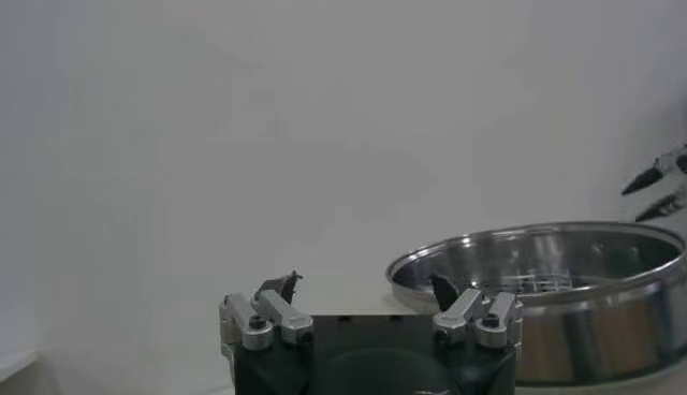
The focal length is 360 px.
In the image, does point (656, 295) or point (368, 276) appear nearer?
point (656, 295)

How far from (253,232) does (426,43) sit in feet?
1.65

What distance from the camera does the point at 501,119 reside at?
0.77 metres

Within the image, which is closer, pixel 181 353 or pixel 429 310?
pixel 429 310

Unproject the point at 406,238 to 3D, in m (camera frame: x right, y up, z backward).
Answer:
(0.130, -0.073, -0.734)

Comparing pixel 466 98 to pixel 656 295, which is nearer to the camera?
pixel 656 295

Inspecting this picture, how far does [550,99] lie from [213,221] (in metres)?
0.77

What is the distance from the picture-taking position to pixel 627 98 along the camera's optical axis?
33.33 inches

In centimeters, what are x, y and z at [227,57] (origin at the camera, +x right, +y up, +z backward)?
(-20.8, 26.0, -63.0)

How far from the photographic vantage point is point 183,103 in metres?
0.62

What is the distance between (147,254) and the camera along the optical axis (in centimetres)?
63.8

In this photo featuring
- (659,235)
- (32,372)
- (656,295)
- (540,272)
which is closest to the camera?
(656,295)

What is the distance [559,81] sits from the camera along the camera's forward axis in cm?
80.3

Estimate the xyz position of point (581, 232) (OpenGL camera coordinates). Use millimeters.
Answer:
(324, -40, -479)

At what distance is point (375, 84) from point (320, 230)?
0.30 m

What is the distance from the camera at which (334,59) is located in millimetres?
667

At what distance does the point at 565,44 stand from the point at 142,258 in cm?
99.9

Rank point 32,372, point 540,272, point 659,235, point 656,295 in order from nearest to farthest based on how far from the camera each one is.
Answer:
point 656,295, point 659,235, point 540,272, point 32,372

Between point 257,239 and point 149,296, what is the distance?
8.61 inches

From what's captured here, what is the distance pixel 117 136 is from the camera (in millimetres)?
612

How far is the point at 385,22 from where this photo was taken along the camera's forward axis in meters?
0.68

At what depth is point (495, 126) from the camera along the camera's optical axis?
0.77 m

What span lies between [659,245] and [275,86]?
23.51 inches
